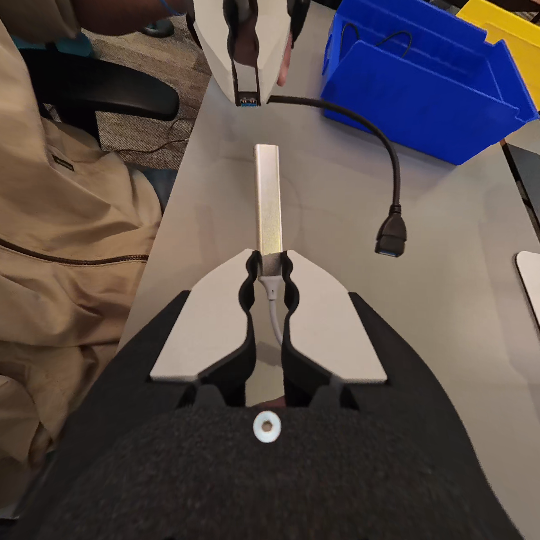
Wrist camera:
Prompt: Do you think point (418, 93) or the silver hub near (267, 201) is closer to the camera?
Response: silver hub near (267, 201)

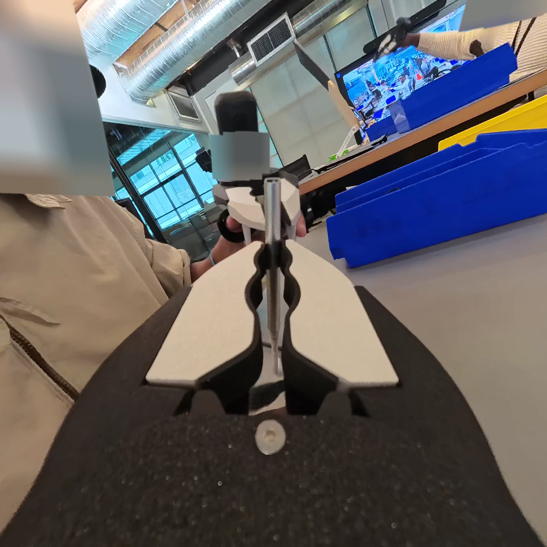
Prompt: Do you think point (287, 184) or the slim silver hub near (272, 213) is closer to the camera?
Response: slim silver hub near (272, 213)

